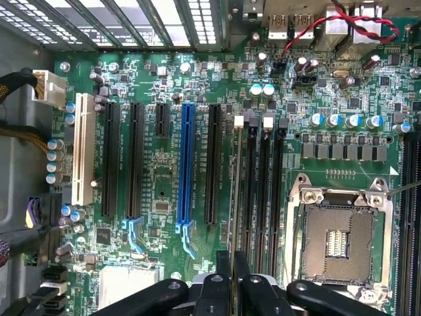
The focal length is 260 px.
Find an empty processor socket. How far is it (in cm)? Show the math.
Position in the image: (338, 240)
Edge pixels: (335, 283), (340, 205)
Apparent span = √((340 - 335)² + (283 - 205)²) = 78 px
Physical span ≈ 5.9 cm
Depth = focal length × physical span / apparent span = 260 × 5.9 / 78 = 19.7 cm
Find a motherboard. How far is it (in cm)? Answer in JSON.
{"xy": [164, 86], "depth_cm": 20.6}
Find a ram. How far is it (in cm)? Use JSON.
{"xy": [232, 198], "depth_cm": 20.0}
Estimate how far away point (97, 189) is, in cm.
21.0
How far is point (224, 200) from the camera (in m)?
0.202
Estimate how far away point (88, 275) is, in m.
0.212
